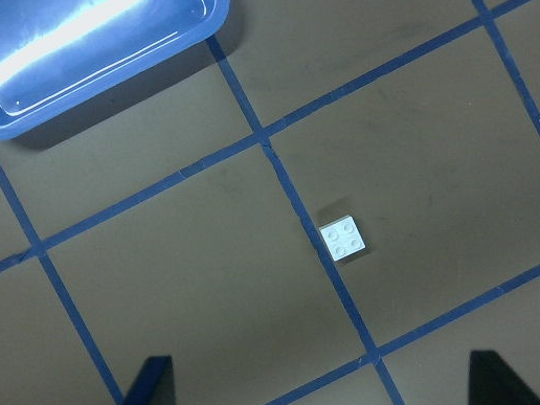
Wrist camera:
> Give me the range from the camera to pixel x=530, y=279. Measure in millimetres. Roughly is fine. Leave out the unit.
459
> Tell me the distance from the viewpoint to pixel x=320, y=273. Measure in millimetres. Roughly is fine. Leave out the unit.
466
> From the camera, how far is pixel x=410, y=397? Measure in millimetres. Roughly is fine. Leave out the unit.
469
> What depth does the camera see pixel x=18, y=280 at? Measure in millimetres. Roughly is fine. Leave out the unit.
475
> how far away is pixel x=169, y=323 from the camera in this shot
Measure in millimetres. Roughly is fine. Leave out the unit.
473
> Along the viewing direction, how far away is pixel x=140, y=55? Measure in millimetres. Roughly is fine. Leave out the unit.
430
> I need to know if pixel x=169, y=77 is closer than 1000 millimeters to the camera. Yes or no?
Yes.
